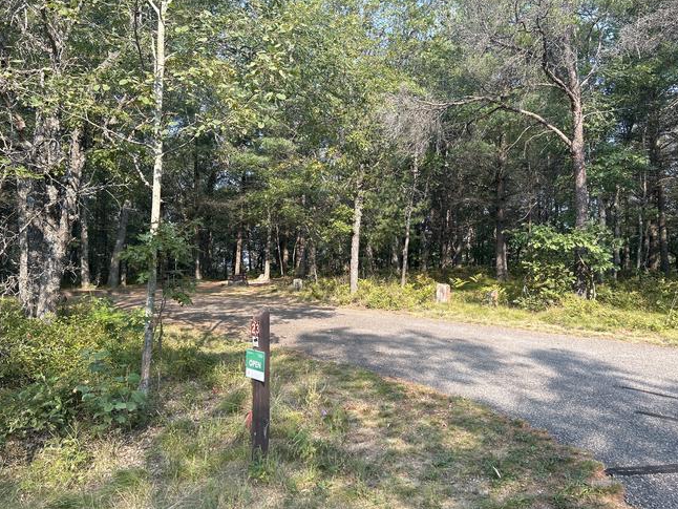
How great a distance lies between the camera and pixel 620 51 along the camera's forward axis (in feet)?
34.2

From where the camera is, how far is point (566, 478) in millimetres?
2816

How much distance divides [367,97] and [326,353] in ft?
25.4

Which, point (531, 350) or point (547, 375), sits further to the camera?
point (531, 350)

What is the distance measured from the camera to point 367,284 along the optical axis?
45.6ft

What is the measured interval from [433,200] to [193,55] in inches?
803

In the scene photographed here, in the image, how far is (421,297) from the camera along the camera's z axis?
11.9m

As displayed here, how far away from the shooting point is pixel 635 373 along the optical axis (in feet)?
17.5

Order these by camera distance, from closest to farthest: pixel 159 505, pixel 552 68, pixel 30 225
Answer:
pixel 159 505, pixel 30 225, pixel 552 68

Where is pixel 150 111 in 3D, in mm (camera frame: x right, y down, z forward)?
(-2232, -1693, 4868)

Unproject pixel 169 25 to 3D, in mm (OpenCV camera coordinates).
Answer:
(-1844, -2491, 4454)

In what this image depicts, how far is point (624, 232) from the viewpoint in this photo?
81.8 feet

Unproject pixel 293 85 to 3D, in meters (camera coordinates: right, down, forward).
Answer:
(-0.62, -2.30, 5.56)

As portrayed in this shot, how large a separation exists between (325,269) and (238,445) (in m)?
21.1

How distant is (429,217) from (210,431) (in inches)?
856

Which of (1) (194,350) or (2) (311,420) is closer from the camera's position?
(2) (311,420)

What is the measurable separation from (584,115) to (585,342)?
699cm

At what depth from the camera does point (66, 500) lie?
280 centimetres

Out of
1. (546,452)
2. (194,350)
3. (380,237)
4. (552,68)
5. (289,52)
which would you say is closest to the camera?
(546,452)

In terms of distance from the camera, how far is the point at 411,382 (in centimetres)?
497

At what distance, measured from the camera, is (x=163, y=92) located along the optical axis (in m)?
4.33

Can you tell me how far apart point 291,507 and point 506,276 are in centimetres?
1768

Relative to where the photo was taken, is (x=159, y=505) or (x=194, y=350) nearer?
(x=159, y=505)
